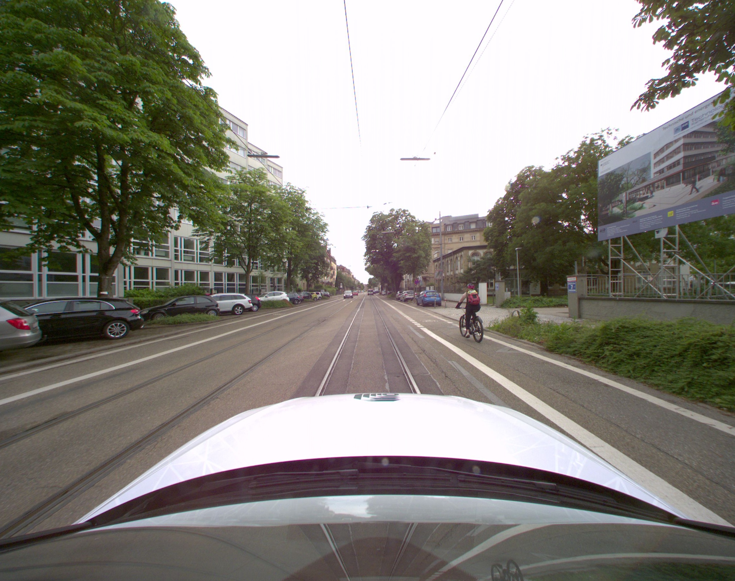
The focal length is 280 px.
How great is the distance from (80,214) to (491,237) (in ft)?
125

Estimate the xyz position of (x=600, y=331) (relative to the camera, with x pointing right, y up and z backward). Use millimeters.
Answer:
(4930, -905, -5950)

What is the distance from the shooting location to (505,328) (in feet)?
33.8

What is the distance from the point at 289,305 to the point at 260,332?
17.9 m

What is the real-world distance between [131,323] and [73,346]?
1.51 meters

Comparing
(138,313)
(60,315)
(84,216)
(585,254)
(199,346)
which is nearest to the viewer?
(199,346)

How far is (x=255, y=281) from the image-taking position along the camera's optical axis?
4903cm

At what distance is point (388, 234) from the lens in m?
46.6

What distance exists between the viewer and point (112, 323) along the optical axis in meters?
9.29

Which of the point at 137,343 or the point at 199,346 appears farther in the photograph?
the point at 137,343

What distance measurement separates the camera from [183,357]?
664cm

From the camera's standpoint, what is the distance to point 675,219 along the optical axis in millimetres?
9060

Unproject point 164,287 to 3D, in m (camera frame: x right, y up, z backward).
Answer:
(-21.43, 0.14, -28.31)

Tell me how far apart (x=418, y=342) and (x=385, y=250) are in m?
41.8

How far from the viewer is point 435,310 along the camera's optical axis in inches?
809

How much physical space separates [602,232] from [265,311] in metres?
21.3

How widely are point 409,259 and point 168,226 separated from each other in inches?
965

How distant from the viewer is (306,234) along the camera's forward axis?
3527 centimetres

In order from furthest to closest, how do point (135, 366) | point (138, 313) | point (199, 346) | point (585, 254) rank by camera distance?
point (585, 254), point (138, 313), point (199, 346), point (135, 366)

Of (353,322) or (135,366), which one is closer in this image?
(135,366)

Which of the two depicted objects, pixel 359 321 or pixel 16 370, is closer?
pixel 16 370

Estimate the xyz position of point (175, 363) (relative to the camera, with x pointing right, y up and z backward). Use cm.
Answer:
(-428, -160, -599)

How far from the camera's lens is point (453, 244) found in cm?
7108
